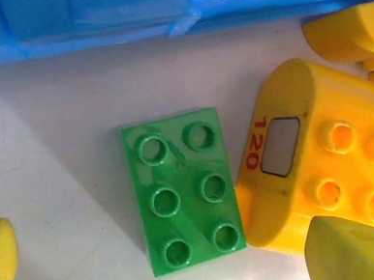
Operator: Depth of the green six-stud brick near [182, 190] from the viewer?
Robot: 119 mm
